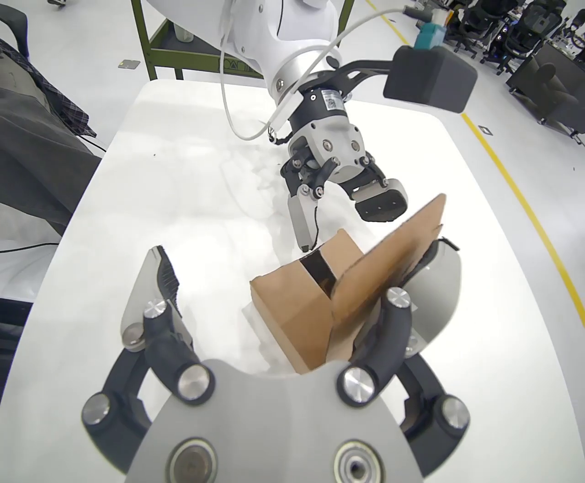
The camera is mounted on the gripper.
the spot at (173, 343)-to-spot at (281, 235) depth gap (cm):
19.8
distance the spot at (173, 343) to the spot at (259, 94) (cm):
44.1
further back: the spot at (240, 139) or the spot at (281, 225):
spot at (240, 139)
depth at the spot at (483, 338) (cm):
24.0
the spot at (259, 94) distance to camera (cm):
39.8
the spot at (42, 255) camera range (cm):
44.0
estimated 3D distance, the spot at (281, 225) to the spot at (281, 235) (cm):
1.4
